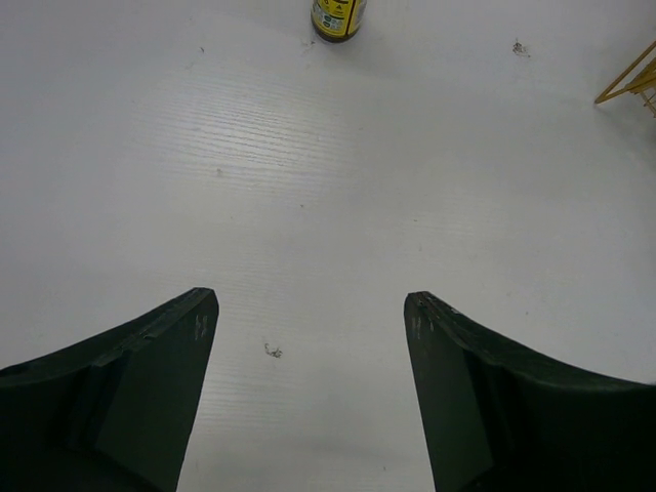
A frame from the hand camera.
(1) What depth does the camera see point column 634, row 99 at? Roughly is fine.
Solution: 38 cm
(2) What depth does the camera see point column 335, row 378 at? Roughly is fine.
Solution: 35 cm
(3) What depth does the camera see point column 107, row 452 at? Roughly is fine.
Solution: 7 cm
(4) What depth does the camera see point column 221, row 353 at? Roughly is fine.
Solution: 34 cm
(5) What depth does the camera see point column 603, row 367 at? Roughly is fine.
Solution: 38 cm
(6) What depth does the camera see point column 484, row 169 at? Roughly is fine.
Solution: 37 cm
